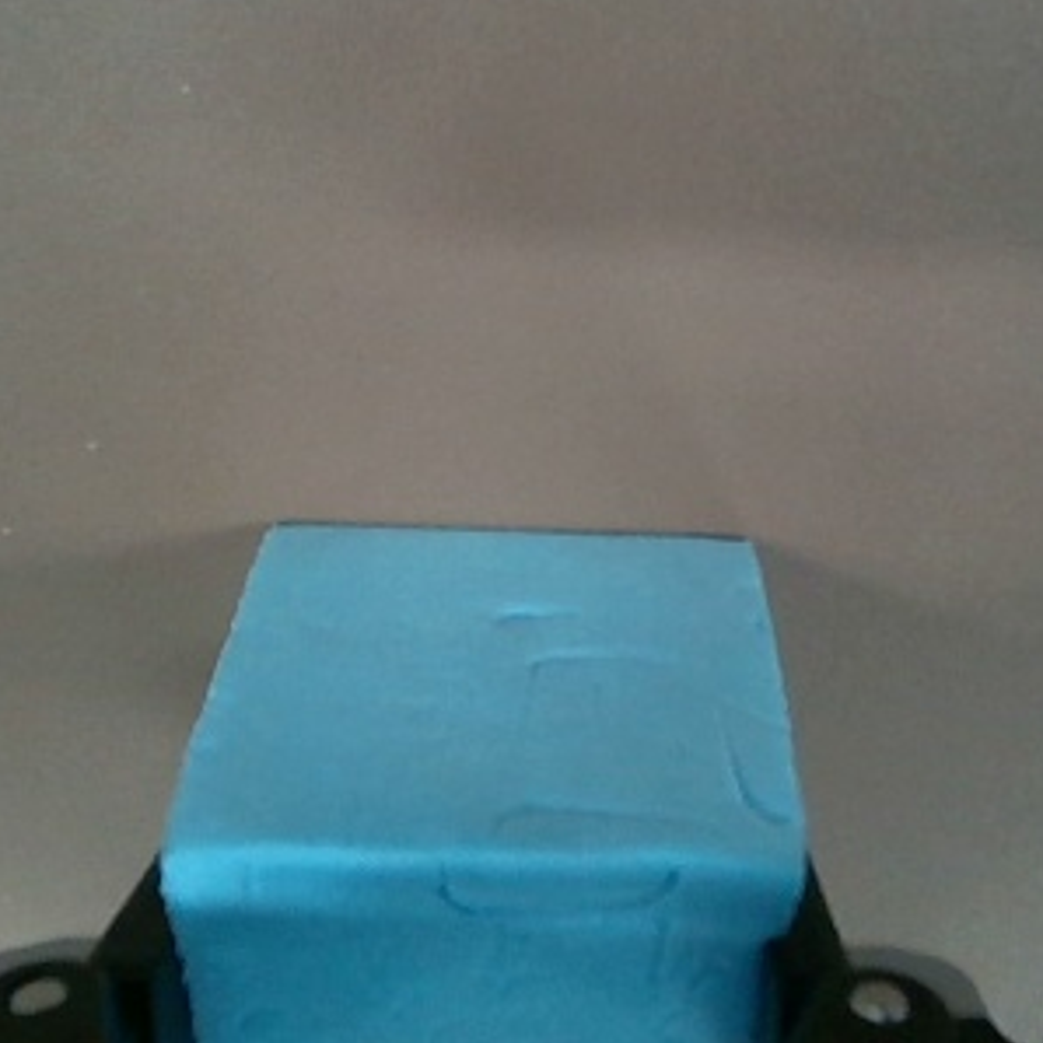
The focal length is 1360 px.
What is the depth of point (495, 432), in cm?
16.5
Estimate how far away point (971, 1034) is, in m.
0.12
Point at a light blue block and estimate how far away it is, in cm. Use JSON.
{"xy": [484, 862], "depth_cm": 11.9}
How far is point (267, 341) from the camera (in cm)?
16.0
